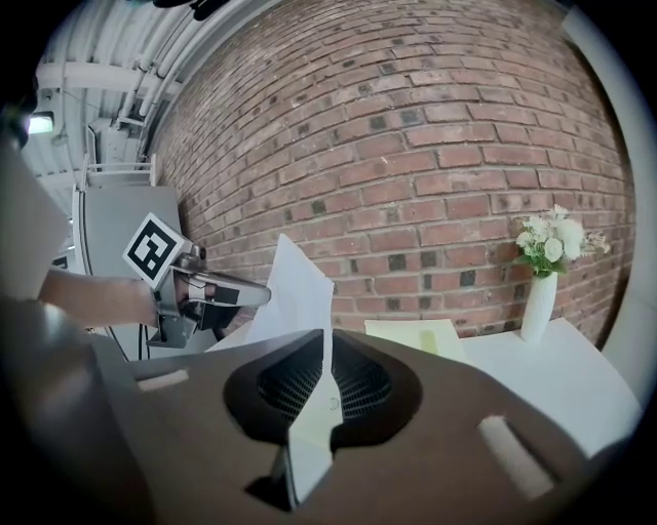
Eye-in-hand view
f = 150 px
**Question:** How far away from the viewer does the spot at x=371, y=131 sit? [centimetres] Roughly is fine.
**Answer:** 31 centimetres

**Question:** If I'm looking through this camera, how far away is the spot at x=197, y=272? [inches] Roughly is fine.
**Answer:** 6 inches

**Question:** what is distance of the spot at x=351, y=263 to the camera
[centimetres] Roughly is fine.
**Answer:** 41 centimetres

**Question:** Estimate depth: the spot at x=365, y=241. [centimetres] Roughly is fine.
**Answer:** 38 centimetres

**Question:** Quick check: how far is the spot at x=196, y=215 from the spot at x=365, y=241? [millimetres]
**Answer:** 858 millimetres

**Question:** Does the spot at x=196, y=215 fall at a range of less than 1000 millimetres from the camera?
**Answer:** Yes

